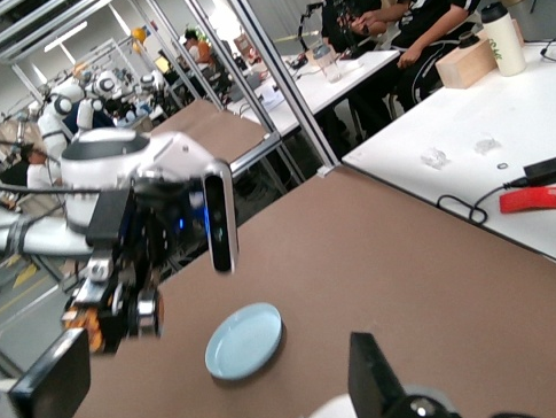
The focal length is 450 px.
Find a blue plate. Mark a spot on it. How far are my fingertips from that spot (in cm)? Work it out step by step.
Where the fingertips would meet: pixel (223, 341), depth ≈ 16.4 cm
Blue plate: pixel (244, 340), depth ≈ 94.0 cm
Ahead = object depth − fingertip depth = 94.0 − 16.4 = 77.6 cm
Right of the fingertips ≈ -0.6 cm
Down from the fingertips ≈ 28.1 cm
Straight-line distance = √(ahead² + right² + down²) = √(77.6² + (-0.6)² + 28.1²) = 82.5 cm
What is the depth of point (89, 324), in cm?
39.0
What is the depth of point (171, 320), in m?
1.18
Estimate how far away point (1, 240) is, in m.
0.53
